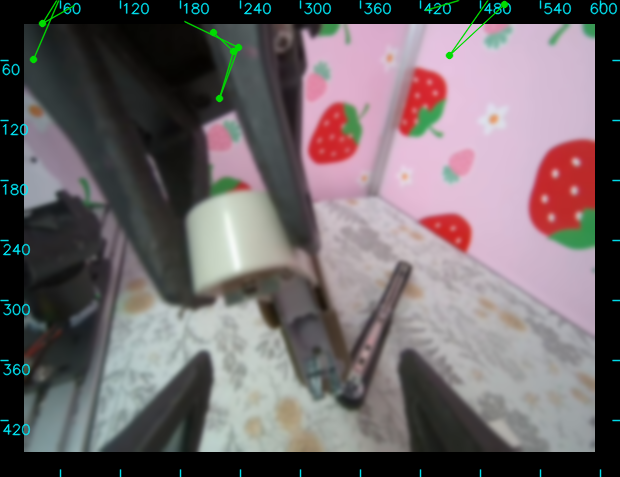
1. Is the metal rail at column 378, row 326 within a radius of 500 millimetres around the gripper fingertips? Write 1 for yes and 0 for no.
1
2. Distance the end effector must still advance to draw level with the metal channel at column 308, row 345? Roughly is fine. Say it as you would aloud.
twelve millimetres
